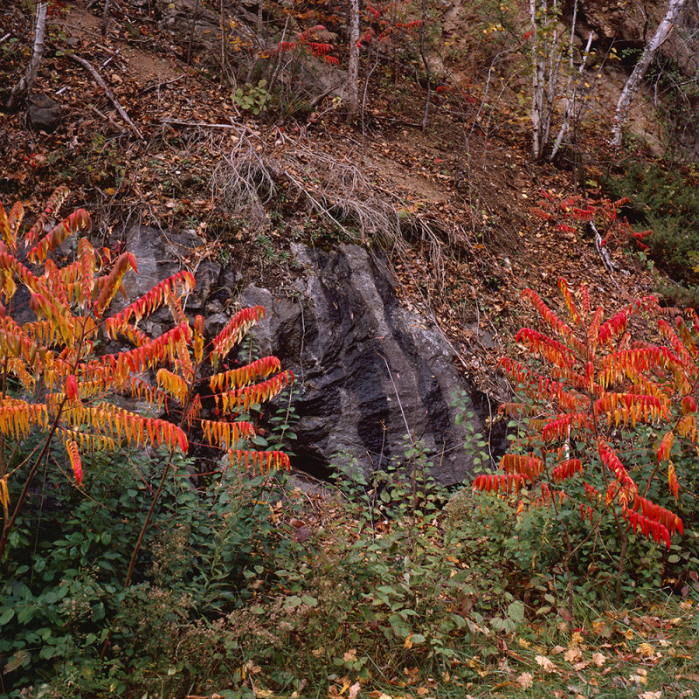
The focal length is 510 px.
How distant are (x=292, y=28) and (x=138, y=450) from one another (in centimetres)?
954

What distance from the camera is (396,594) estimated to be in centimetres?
335

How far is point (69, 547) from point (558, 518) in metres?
3.59

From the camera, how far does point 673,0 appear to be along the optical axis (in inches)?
430

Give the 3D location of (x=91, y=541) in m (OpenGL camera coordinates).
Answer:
(-1.65, -1.22, -3.29)

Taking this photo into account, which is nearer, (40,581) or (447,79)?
(40,581)

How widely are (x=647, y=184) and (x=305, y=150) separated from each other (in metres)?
7.47

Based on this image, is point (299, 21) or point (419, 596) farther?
point (299, 21)

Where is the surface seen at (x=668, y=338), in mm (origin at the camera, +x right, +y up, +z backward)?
(2551, 87, -4109)

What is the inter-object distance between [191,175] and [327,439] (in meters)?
4.07

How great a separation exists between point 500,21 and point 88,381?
40.5 feet

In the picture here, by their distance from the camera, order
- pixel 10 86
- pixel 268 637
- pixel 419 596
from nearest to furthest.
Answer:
pixel 268 637 < pixel 419 596 < pixel 10 86

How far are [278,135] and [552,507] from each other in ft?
22.3

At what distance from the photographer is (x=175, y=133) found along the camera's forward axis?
24.6 ft

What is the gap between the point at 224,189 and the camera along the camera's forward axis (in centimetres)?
701

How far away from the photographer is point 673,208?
10523 millimetres

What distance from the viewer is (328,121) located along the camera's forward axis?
9266 millimetres

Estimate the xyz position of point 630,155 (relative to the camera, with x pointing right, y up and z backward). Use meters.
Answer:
(6.36, 4.40, -11.64)

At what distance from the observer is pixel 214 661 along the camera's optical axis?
320 centimetres

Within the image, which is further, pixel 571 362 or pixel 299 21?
pixel 299 21

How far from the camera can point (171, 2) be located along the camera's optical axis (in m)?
9.50

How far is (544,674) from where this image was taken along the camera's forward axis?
318cm

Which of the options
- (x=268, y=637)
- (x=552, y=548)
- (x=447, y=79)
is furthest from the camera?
(x=447, y=79)
